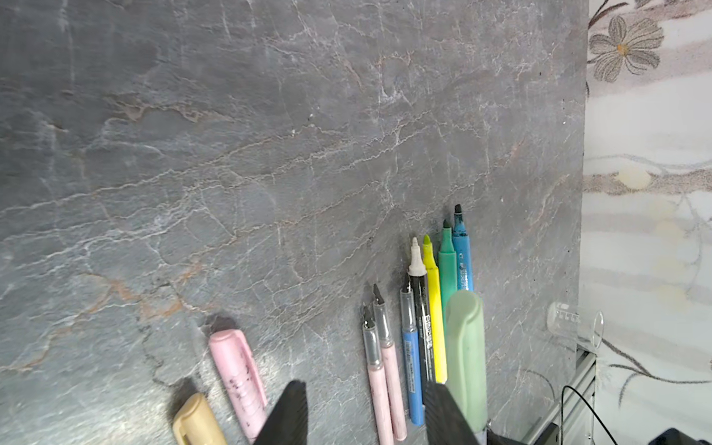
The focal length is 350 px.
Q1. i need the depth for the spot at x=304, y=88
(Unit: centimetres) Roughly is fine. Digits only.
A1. 20

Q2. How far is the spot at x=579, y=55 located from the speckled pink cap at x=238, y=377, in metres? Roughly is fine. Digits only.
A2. 0.59

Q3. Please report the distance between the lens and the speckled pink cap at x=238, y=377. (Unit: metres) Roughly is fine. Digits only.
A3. 0.18

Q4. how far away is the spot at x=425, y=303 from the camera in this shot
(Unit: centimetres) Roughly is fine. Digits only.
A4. 28

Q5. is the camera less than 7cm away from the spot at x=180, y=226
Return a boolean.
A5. false

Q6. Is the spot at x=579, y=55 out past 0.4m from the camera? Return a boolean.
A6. true

